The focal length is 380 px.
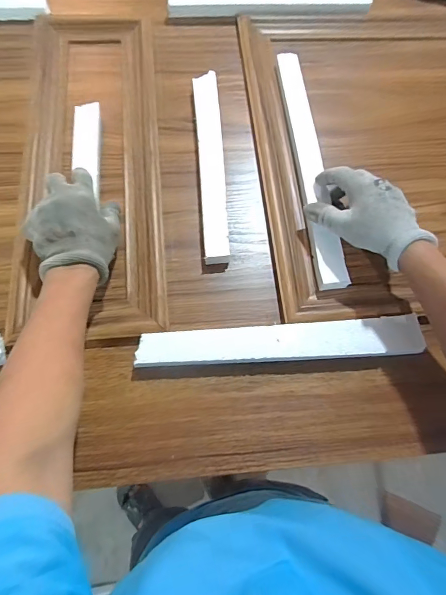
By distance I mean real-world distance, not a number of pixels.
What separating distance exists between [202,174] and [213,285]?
15.1 centimetres

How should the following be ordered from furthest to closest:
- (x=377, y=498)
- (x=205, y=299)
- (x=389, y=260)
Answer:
1. (x=377, y=498)
2. (x=205, y=299)
3. (x=389, y=260)

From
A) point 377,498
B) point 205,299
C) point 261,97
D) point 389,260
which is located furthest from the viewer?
point 377,498

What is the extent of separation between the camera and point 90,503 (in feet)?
4.036

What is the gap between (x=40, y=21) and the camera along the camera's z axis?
604 mm

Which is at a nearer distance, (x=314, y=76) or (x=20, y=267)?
(x=20, y=267)

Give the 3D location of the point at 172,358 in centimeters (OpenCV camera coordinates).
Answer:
(-5.5, 6.7, 41.2)

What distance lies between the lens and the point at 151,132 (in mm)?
541

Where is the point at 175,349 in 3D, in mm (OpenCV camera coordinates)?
(-52, 58, 419)

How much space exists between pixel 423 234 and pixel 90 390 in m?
0.390

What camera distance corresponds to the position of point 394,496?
1.280 metres

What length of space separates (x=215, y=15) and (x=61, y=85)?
0.275 m

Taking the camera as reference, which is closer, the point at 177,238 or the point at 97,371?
the point at 97,371

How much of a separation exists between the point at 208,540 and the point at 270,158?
46.1 cm

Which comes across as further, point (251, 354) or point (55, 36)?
point (55, 36)

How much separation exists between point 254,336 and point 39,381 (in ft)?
0.733

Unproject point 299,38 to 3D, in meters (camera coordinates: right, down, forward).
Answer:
(0.122, -0.413, 0.636)

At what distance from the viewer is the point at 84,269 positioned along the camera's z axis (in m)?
0.402

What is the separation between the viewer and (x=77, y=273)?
15.48 inches

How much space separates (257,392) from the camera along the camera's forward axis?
421 mm

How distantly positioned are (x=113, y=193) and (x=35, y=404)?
30.3 centimetres

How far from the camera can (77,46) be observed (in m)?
0.592

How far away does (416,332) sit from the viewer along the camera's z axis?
443 millimetres
